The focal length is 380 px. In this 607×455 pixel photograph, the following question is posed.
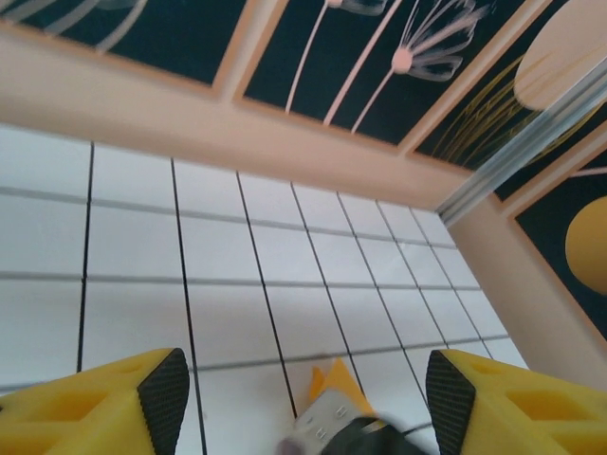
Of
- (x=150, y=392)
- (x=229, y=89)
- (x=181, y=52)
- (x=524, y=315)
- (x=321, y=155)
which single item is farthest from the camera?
(x=524, y=315)

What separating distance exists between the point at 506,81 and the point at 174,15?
53.2 centimetres

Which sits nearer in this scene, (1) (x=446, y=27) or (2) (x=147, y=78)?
(2) (x=147, y=78)

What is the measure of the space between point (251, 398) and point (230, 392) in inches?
0.90

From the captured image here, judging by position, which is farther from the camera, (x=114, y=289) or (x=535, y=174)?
(x=535, y=174)

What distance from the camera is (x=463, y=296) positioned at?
0.698 metres

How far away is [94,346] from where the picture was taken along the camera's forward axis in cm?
33.3

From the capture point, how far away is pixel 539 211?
74.1 cm

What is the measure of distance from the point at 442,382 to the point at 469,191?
33.13 inches

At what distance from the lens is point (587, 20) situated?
0.571 metres

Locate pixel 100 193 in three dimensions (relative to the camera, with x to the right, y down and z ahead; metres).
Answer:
(-0.235, -0.042, 0.435)

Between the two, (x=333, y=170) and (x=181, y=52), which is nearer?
(x=181, y=52)

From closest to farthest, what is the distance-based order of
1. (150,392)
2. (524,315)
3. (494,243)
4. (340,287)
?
(150,392), (340,287), (524,315), (494,243)

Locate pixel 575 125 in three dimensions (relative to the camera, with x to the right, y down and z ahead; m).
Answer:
(0.520, -0.198, 0.706)

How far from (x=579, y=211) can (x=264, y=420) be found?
0.672m

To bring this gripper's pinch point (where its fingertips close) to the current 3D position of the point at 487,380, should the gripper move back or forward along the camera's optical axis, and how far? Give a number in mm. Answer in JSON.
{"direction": "back", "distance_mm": 22}

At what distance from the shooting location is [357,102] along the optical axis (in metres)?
0.572

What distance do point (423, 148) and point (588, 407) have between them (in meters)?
0.688

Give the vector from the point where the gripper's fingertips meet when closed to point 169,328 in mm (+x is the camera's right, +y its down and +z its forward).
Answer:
(-136, 66, 285)

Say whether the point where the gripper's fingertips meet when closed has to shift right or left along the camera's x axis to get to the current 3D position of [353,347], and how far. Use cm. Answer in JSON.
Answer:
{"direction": "right", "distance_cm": 6.5}

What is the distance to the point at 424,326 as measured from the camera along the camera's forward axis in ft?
1.919

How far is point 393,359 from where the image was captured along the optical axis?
1.669ft

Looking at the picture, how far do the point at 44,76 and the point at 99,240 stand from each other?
0.646ft

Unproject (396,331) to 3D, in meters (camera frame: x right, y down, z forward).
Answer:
(0.139, 0.148, 0.547)

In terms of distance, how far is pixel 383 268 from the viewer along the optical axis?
624mm

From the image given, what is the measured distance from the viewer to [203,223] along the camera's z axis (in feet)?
1.597

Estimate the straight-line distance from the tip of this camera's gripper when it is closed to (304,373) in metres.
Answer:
0.357
